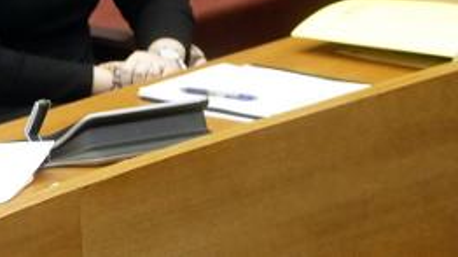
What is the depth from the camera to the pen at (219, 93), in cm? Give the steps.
Edge pixels: (181, 90), (256, 98)
Real size across the view ≈ 11.5 cm
Size in pixels = sqrt((256 - 181)^2 + (98 - 90)^2) = 75 px
Focal length ≈ 9900 px
Depth = focal length * real size / size in pixels = 9900 * 11.5 / 75 = 1518.0 cm
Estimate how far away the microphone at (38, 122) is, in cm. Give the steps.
Edge pixels: (43, 99), (30, 141)
Real size across the view ≈ 6.5 cm
Size in pixels = sqrt((43 - 30)^2 + (141 - 99)^2) = 44 px
Depth = focal length * real size / size in pixels = 9900 * 6.5 / 44 = 1462.5 cm
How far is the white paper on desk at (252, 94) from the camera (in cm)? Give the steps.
Edge pixels: (138, 94), (367, 86)
Real size across the view ≈ 34.8 cm
Size in pixels = sqrt((367 - 138)^2 + (94 - 86)^2) = 229 px
Depth = focal length * real size / size in pixels = 9900 * 34.8 / 229 = 1504.5 cm
